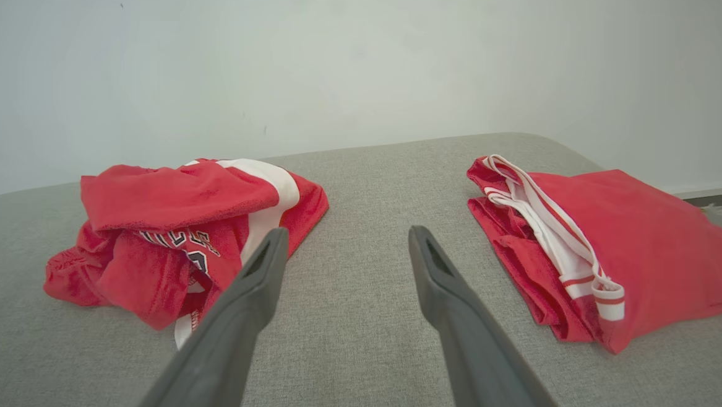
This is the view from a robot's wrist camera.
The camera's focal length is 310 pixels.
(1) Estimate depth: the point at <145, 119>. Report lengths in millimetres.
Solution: 598 millimetres
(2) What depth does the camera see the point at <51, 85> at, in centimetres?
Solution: 55.7 centimetres
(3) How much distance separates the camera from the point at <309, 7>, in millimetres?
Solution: 528 millimetres
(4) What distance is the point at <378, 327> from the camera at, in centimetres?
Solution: 20.0 centimetres
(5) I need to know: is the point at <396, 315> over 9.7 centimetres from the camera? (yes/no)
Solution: yes
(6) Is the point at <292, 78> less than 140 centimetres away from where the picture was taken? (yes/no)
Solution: yes
